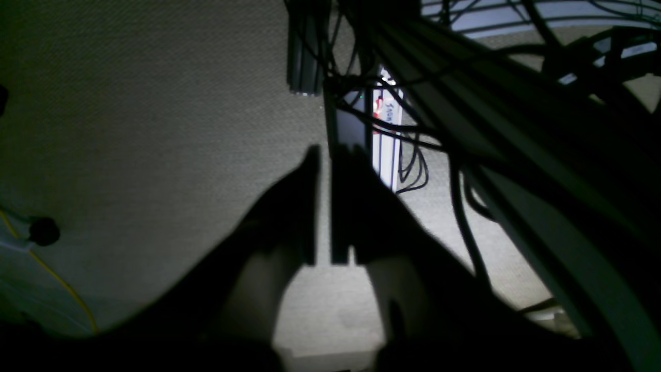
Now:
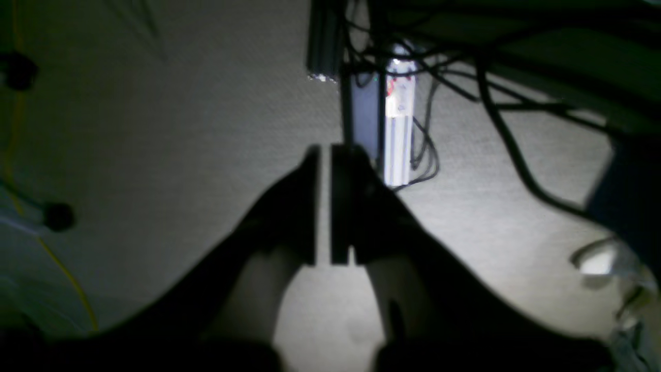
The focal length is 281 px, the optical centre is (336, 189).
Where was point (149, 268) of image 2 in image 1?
[142, 272]
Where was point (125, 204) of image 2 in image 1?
[110, 217]
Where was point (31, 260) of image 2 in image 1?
[24, 268]
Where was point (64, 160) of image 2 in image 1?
[41, 177]
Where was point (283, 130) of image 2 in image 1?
[265, 145]
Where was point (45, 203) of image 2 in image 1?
[30, 217]
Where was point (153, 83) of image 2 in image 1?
[124, 101]
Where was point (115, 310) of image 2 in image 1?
[114, 308]
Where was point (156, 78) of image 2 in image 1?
[126, 96]
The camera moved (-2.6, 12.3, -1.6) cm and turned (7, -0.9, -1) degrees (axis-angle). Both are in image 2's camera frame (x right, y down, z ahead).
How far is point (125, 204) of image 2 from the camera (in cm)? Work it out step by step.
Same point in image 1: (110, 217)
Lens distortion: small
Corrected for the turn = (110, 217) rotated by (-7, 0.9, 1) degrees = (112, 248)
Parallax in y = 248 - 204 = 44 px
Pixels from centre = 248 - 189 = 59 px
Depth = (focal length × move down - pixels from centre × move ahead) / parallax = (281 × 12.3 - 59 × (-1.6)) / 44 = (3456.3 - (-94.4)) / 44 = 3550.7 / 44 = 80.7 cm
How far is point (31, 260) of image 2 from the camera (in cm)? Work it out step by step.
Same point in image 1: (24, 268)
Lens distortion: too large to triangulate
Estimated depth ≈ 90.5 cm
